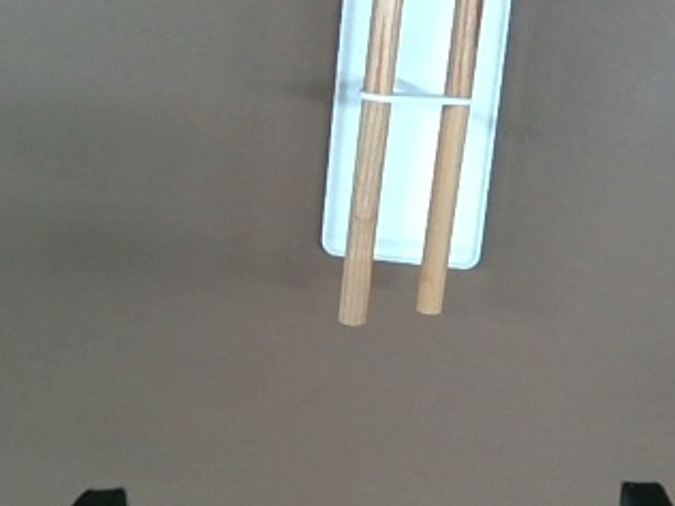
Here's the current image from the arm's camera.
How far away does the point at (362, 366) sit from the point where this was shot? 58.2 centimetres
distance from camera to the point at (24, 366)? 60.6 centimetres
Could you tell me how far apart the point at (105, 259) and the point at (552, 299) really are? 30.3 centimetres
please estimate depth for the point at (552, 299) 55.6 centimetres
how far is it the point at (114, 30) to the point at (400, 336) 27.5 centimetres
